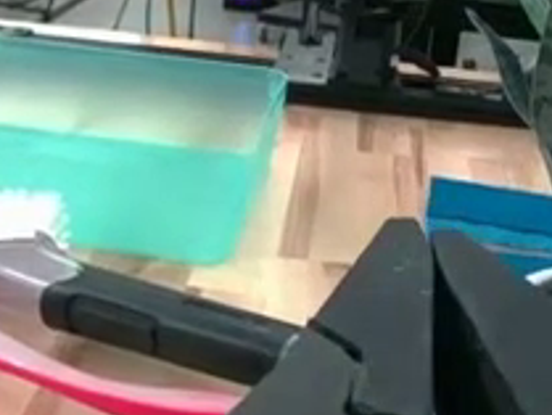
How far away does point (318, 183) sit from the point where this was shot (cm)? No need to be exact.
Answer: Point (318, 183) lies at roughly 61 cm from the camera.
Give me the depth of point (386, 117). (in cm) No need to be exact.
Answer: The range from the camera to point (386, 117) is 74 cm.
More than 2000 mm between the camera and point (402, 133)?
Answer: Nope.
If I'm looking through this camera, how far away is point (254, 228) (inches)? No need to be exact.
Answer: The distance from the camera to point (254, 228) is 21 in.
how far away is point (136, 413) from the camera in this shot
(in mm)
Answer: In camera coordinates, point (136, 413) has a depth of 354 mm.
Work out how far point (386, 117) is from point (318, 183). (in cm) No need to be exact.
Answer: Point (386, 117) and point (318, 183) are 16 cm apart.
